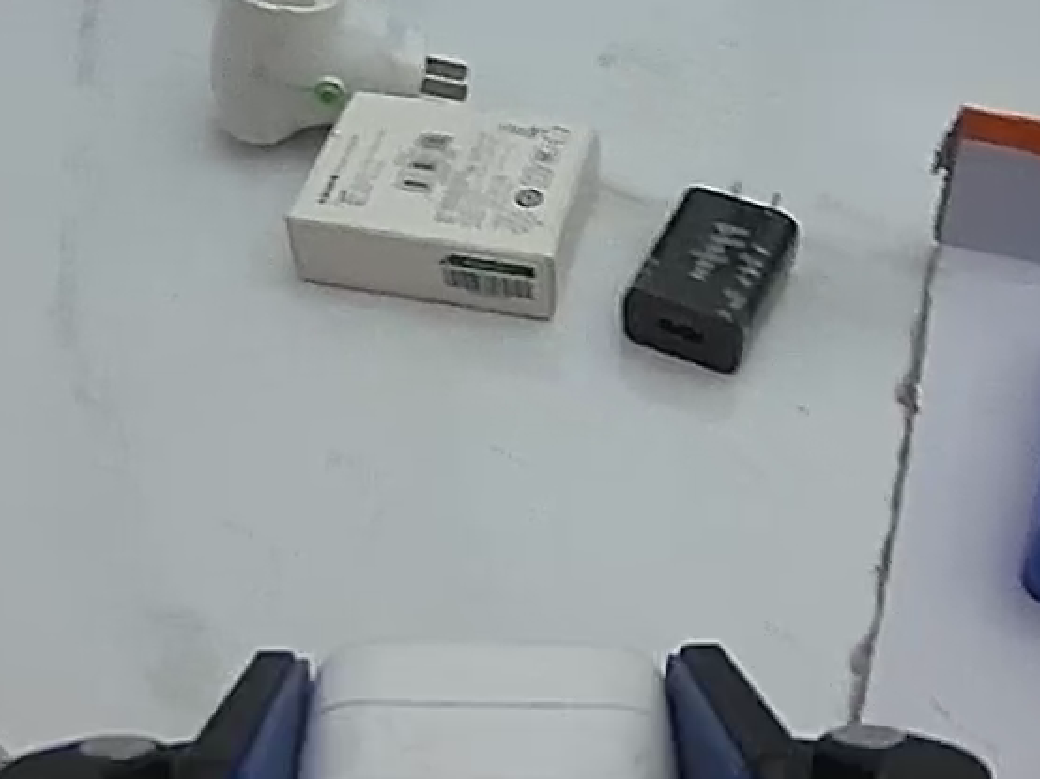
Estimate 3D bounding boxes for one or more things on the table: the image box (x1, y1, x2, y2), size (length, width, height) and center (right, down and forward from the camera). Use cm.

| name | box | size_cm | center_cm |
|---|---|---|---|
| black charger | [621, 188, 800, 374] | [4.7, 3.5, 2.1] | [5.3, -2.8, 37.7] |
| white cardboard box | [287, 94, 597, 319] | [7.6, 5.7, 2.7] | [-1.9, -4.9, 39.6] |

